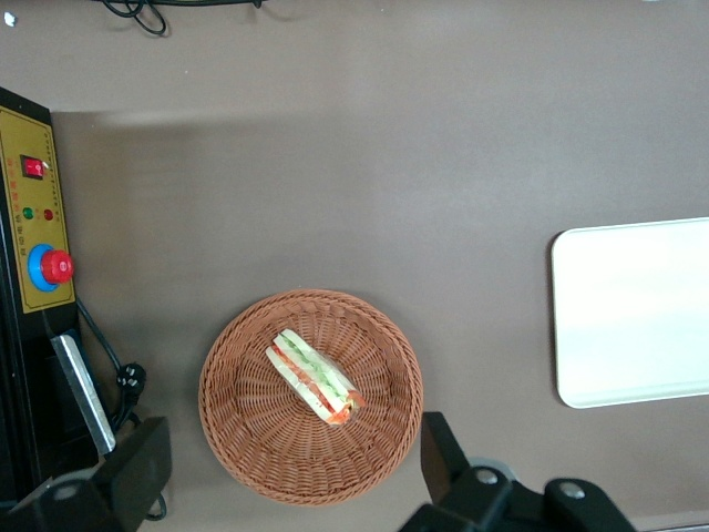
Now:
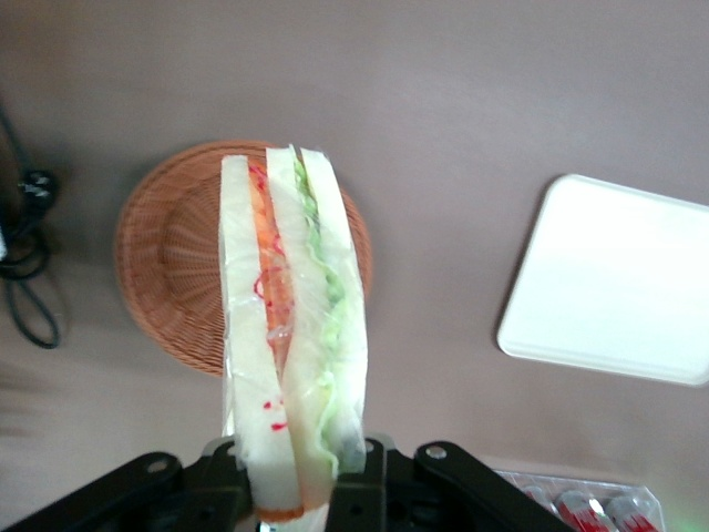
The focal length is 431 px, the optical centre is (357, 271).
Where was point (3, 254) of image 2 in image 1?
[113, 444]
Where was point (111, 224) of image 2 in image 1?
[191, 391]
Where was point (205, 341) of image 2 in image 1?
[292, 475]
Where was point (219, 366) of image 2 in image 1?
[311, 495]
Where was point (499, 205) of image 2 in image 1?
[513, 276]
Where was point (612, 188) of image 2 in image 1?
[608, 230]
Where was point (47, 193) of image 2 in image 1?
[137, 381]
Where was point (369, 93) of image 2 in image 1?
[372, 222]
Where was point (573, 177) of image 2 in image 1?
[568, 233]
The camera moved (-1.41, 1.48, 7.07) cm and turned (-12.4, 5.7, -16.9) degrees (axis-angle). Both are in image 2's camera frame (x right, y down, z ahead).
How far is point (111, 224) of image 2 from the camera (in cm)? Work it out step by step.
In image 1: (191, 391)
Lens distortion: small
With the camera's turn undone = (191, 391) rotated by (12.4, -5.7, 16.9) degrees = (130, 239)
Shift in x = 130 - 111 = 19 px
Pixels from centre = 130 - 357 = -227 px
Depth = (focal length × move right - pixels from centre × move ahead) / shift = (431 × (-1.41) - (-227) × 7.07) / 19 = (-607.71 - (-1604.89)) / 19 = 997.18 / 19 = 52.5 cm
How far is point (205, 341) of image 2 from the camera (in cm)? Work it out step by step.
In image 1: (292, 475)
Lens distortion: small
With the camera's turn undone = (292, 475) rotated by (12.4, -5.7, 16.9) degrees = (213, 343)
Shift in x = 213 - 205 = 8 px, too small to triangulate
Estimated depth ≈ 55.8 cm
